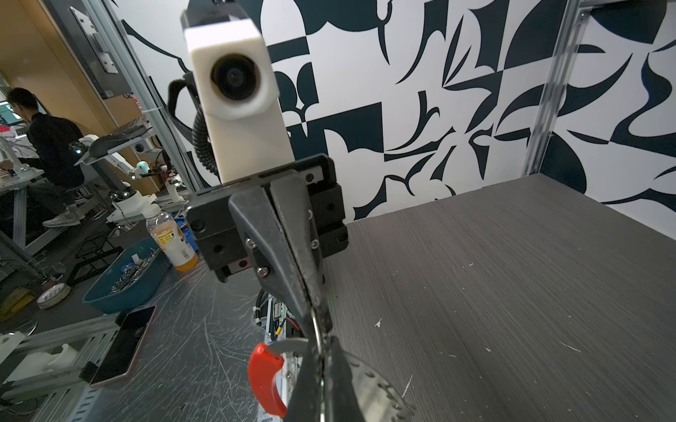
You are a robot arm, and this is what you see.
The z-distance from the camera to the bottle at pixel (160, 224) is 62.9cm.
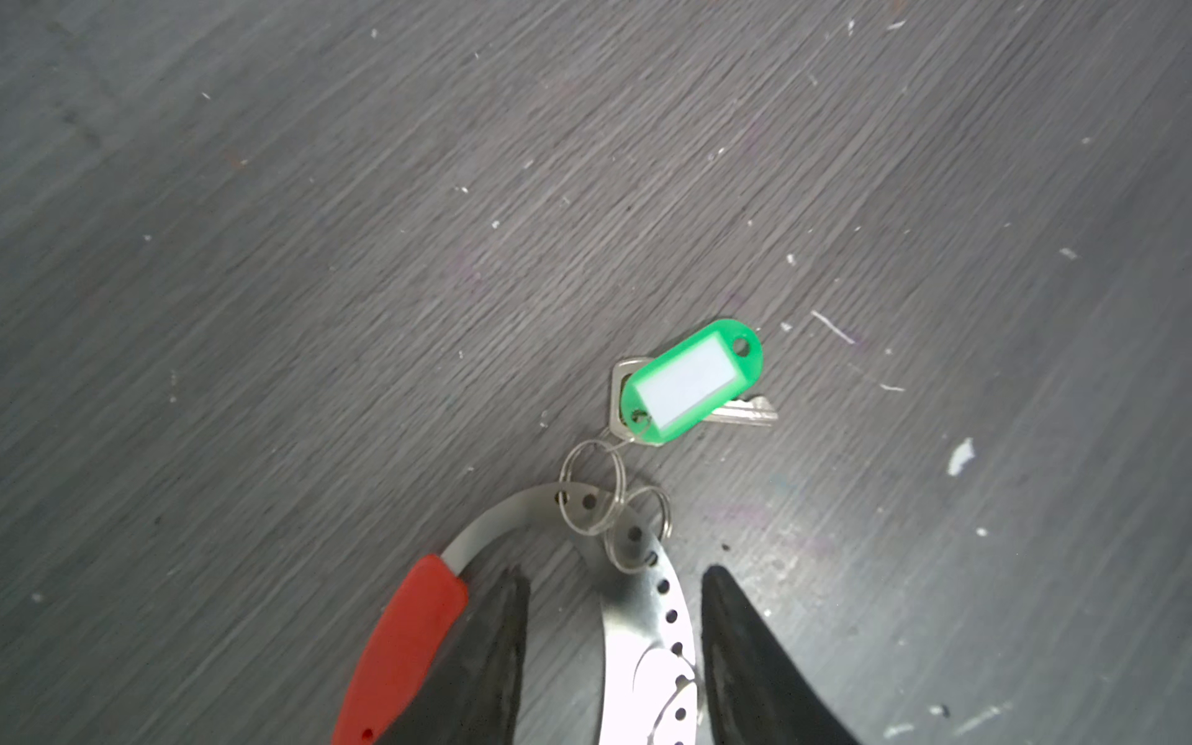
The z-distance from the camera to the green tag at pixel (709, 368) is 12.9cm.
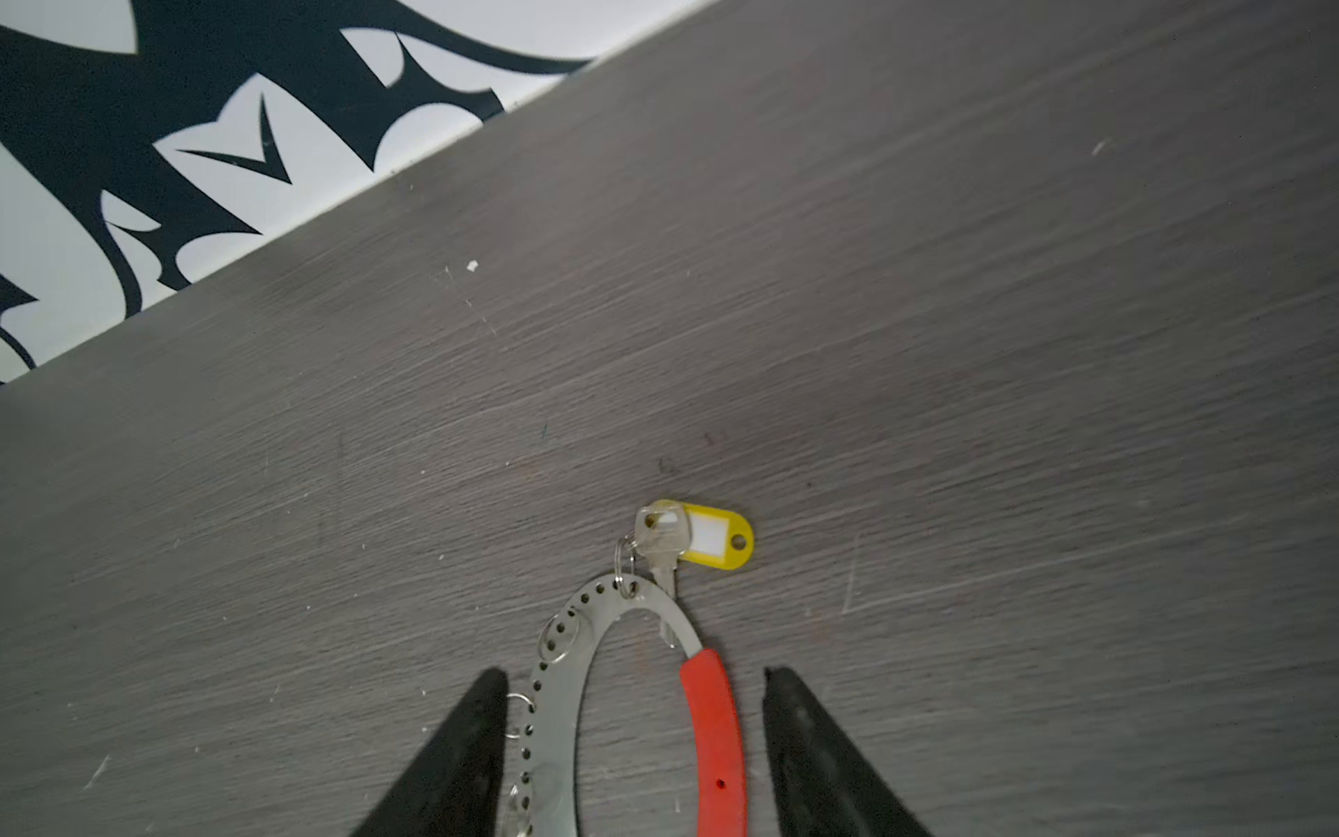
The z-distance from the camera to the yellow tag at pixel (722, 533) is 19.5cm.
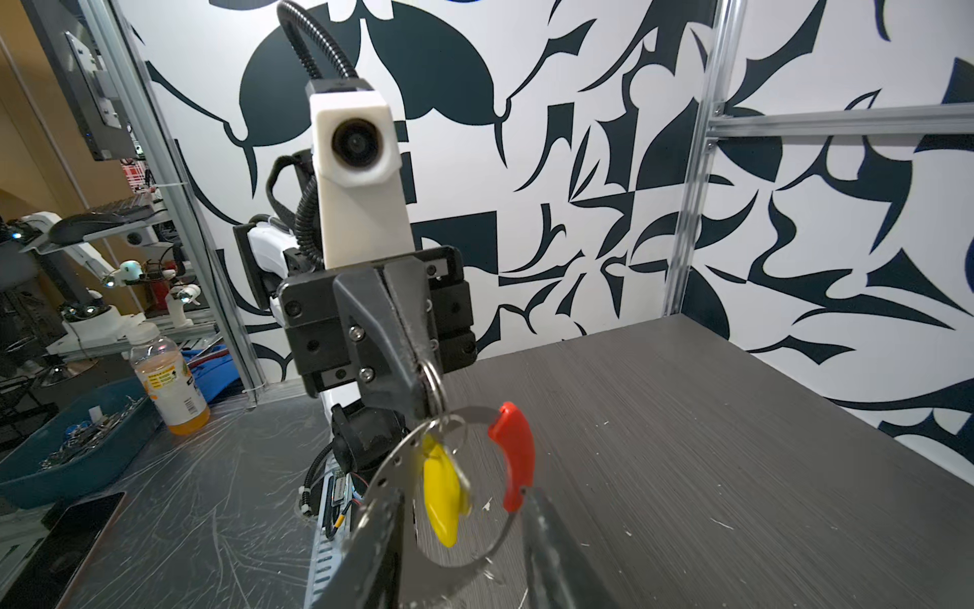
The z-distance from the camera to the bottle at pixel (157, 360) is 57.9cm.
